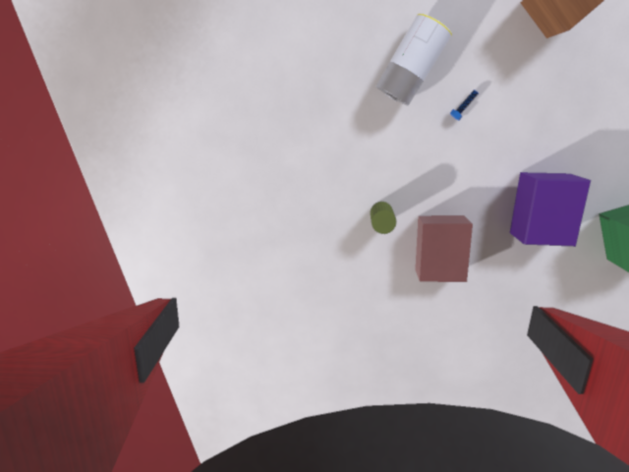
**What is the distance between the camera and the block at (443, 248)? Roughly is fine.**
0.29 meters.

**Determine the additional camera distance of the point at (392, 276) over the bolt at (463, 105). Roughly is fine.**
0.05 meters.

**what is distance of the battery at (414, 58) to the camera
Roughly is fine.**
0.25 meters.

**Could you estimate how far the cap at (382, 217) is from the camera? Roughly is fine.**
0.28 meters.

